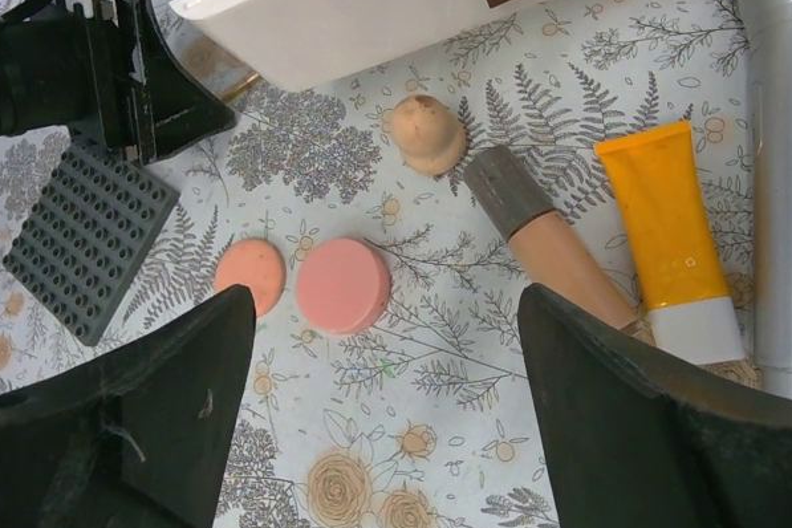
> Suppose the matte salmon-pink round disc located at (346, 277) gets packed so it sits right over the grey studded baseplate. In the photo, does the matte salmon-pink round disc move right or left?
left
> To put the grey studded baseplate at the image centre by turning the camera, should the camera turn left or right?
left
